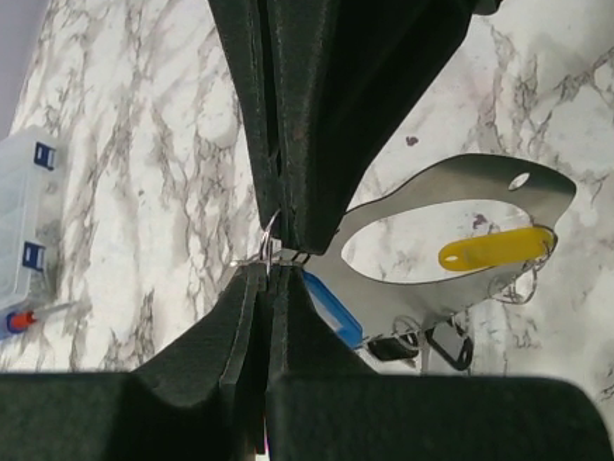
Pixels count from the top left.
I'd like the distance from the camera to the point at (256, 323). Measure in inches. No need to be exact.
4 in
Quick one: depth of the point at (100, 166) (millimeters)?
583 mm
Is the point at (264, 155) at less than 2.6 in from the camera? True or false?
false
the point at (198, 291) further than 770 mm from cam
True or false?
false
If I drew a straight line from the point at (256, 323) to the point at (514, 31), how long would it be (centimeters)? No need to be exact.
34 cm
